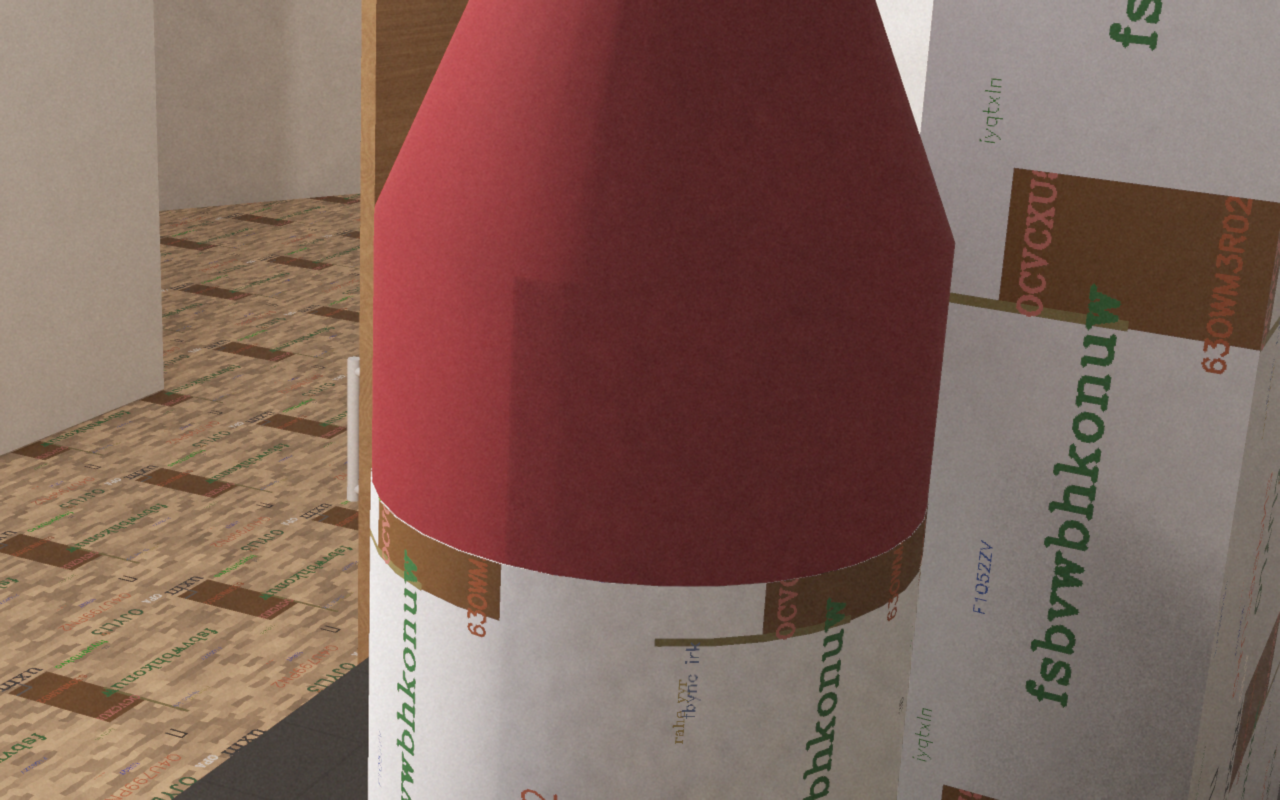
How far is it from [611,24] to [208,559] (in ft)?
6.529

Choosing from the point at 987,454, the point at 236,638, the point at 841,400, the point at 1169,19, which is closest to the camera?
the point at 841,400

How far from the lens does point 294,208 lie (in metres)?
3.935

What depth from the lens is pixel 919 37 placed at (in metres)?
0.614

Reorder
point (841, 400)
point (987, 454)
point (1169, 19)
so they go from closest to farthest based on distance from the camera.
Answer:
point (841, 400)
point (1169, 19)
point (987, 454)

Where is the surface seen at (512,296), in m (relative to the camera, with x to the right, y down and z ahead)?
(-0.015, -0.012, 0.212)

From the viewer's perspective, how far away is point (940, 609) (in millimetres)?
291

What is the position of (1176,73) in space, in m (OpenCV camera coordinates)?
(0.074, -0.045, 0.254)

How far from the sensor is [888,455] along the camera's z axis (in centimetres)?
22.7

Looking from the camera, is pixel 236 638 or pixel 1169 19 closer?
pixel 1169 19

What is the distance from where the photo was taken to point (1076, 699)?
0.933 feet

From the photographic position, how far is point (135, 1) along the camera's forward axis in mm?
2499

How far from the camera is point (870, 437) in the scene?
0.223 meters

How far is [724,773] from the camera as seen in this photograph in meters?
0.227

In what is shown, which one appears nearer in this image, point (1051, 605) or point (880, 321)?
point (880, 321)

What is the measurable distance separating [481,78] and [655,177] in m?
0.027

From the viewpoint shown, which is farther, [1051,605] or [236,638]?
[236,638]

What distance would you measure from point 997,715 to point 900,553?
6.7cm

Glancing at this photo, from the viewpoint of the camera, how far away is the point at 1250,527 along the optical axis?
291 millimetres

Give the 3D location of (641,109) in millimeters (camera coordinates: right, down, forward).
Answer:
(0, -33, 209)

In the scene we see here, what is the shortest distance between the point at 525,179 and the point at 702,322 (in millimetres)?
26

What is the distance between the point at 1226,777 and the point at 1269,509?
53mm

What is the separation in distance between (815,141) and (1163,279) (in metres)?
0.074
